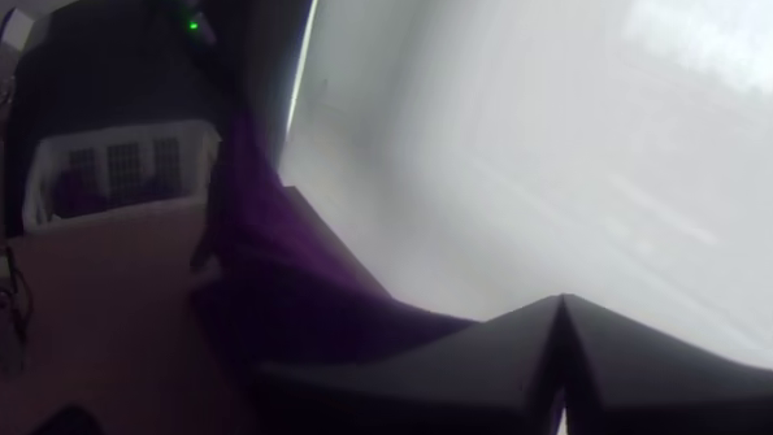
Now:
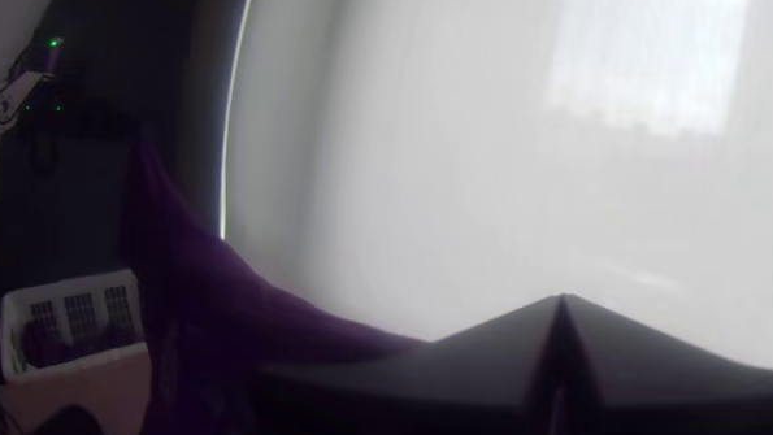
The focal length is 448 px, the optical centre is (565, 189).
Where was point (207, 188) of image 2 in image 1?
[286, 47]
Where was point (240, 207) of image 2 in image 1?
[323, 67]
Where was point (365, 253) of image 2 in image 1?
[467, 130]
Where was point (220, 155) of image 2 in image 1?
[308, 13]
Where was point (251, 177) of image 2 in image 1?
[342, 36]
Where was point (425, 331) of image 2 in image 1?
[520, 224]
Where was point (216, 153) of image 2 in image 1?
[303, 11]
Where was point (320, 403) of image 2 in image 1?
on the gripper
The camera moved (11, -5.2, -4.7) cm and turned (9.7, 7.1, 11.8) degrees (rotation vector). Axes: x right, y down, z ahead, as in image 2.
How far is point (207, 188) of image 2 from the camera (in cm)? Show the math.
Match in image 1: (286, 47)
Lens distortion: too large to triangulate
Depth by eye ≈ 109.4 cm
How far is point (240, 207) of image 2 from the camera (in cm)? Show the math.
Match in image 1: (323, 67)
Lens distortion: too large to triangulate
Depth by eye ≈ 97.6 cm
